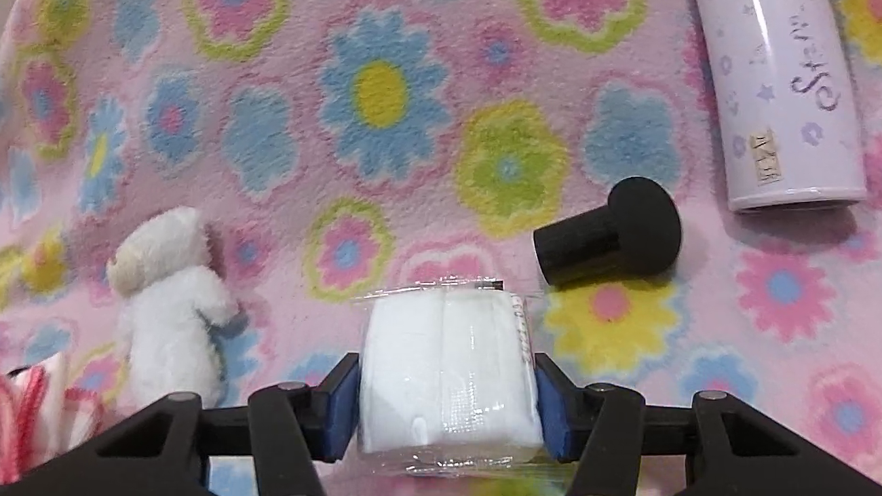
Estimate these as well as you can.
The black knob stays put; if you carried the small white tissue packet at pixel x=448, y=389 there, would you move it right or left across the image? right
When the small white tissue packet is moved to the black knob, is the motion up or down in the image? up
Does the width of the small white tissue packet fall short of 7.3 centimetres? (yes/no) yes
